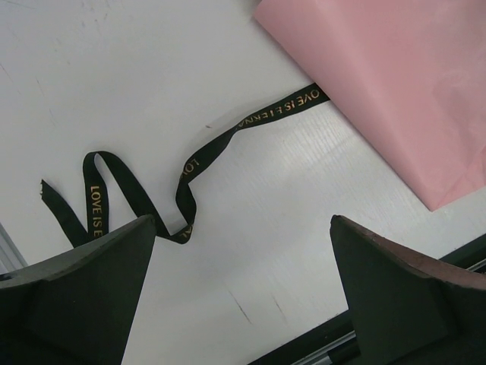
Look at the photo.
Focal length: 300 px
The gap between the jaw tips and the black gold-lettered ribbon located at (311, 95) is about 229mm.
